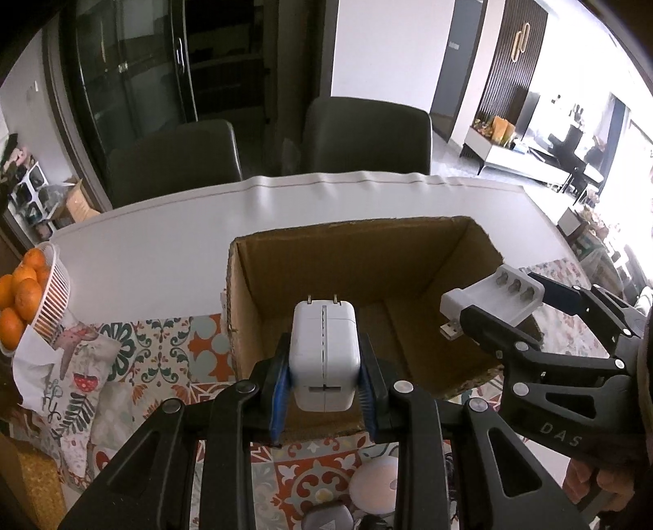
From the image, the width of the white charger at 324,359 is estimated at 1.1 inches.
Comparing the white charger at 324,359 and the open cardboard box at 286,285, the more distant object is the open cardboard box.
